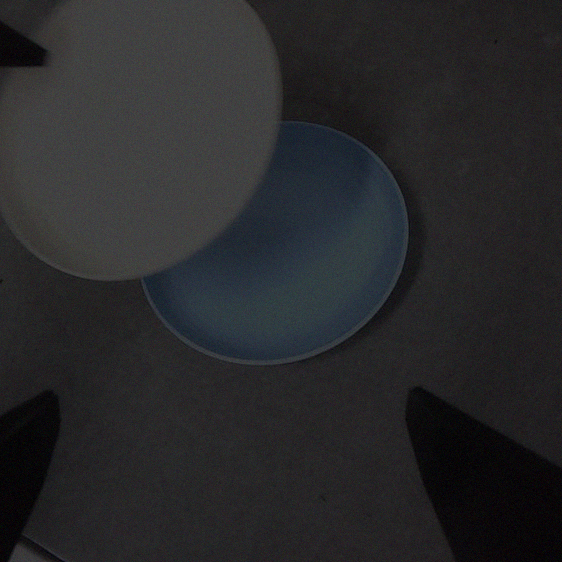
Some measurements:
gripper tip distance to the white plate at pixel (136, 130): 25.5 cm
